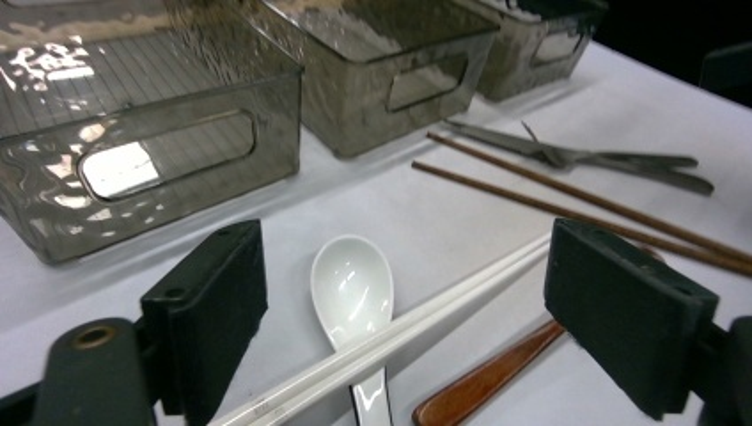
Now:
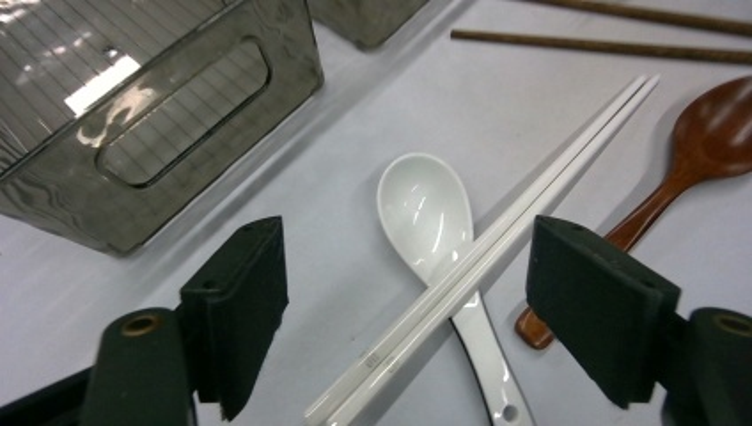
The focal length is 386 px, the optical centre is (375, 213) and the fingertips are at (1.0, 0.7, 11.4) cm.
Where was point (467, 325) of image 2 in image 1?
[366, 400]
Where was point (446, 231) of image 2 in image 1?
[367, 302]
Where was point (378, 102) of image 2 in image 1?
[339, 197]
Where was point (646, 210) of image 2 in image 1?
[543, 335]
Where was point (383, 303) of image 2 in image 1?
[291, 365]
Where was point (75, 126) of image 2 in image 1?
[79, 124]
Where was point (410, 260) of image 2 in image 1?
[328, 326]
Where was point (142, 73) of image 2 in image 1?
[151, 106]
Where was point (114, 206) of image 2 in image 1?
[71, 211]
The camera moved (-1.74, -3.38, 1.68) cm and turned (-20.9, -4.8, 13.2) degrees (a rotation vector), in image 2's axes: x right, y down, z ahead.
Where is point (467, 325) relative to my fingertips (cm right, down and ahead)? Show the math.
Same point in image 1: (366, 400)
Lens distortion: small
With the camera's turn undone = (366, 400) rotated by (20.9, 4.8, -13.2) degrees = (421, 242)
Disparity in y = 242 - 325 = -83 px
Pixels from centre = 242 - 213 = 29 px
Depth = (focal length * move down - pixels from centre * move ahead) / disparity = (386 * (-3.38) - 29 * 1.68) / (-83) = (-1304.68 - 48.72) / (-83) = -1353.4 / (-83) = 16.3 cm
Right of the camera = (x - centre x) * depth / focal length = (467 - 375) * 16.3 / 386 = 3.9 cm
Down from the camera = (y - centre y) * depth / focal length = (325 - 213) * 16.3 / 386 = 4.7 cm
Offset = (right, down, depth) - fingertips = (3.9, 4.7, 16.3) - (1.0, 0.7, 11.4) = (2.9, 4.0, 4.9) cm
Would the fingertips close on that exact spot? no
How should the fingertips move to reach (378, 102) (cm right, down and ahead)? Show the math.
Same point in image 1: (339, 197)
Lens distortion: small
With the camera's turn undone = (339, 197) rotated by (20.9, 4.8, -13.2) degrees = (350, 55)
Disparity in y = 55 - 102 = -47 px
Pixels from centre = 55 - 213 = -158 px
Depth = (focal length * move down - pixels from centre * move ahead) / disparity = (386 * (-3.38) - (-158) * 1.68) / (-47) = (-1304.68 - (-265.44)) / (-47) = -1039.24 / (-47) = 22.1 cm
Right of the camera = (x - centre x) * depth / focal length = (378 - 375) * 22.1 / 386 = 0.2 cm
Down from the camera = (y - centre y) * depth / focal length = (102 - 213) * 22.1 / 386 = -6.4 cm
Offset = (right, down, depth) - fingertips = (0.2, -6.4, 22.1) - (1.0, 0.7, 11.4) = (-0.8, -7.1, 10.7) cm
Would the fingertips close on that exact spot? no
